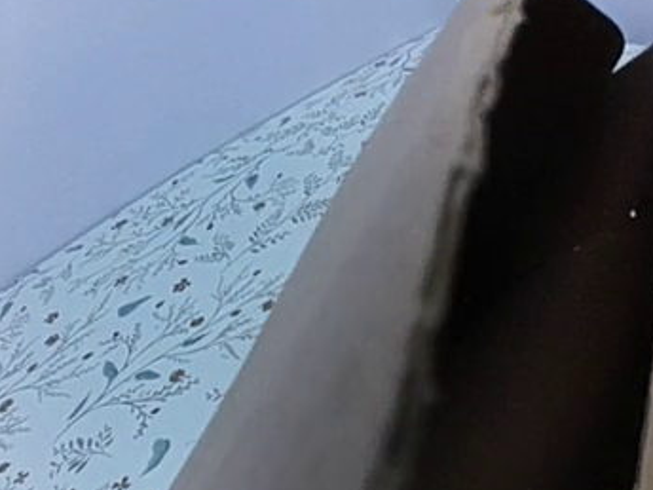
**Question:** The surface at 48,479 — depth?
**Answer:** 36.5cm.

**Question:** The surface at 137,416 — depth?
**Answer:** 38.8cm.

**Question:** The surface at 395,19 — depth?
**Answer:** 80.2cm.

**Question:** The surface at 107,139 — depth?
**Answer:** 66.5cm.

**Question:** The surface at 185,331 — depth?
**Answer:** 44.7cm.

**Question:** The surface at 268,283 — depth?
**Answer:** 46.0cm.

